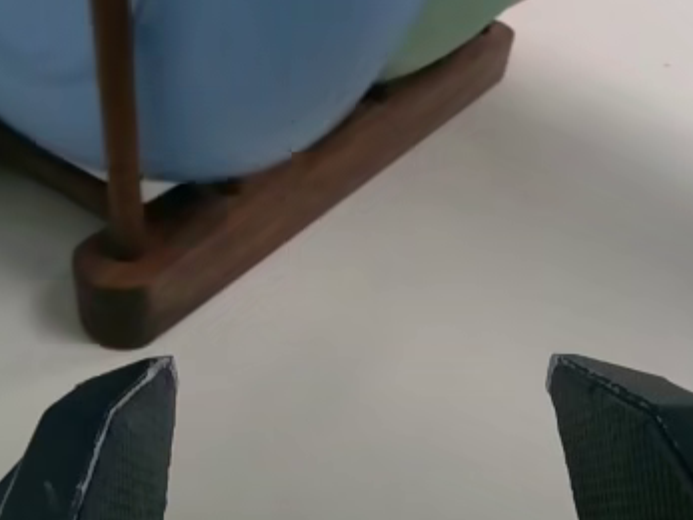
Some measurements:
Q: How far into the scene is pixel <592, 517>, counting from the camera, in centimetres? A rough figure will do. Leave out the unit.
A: 9
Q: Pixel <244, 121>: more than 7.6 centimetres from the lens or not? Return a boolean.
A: True
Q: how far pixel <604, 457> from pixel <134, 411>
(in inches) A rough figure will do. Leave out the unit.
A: 2
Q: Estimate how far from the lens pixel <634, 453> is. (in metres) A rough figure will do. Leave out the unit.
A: 0.08
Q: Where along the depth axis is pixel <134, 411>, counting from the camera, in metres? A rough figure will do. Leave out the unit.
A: 0.08
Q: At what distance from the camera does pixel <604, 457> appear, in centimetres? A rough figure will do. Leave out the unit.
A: 9
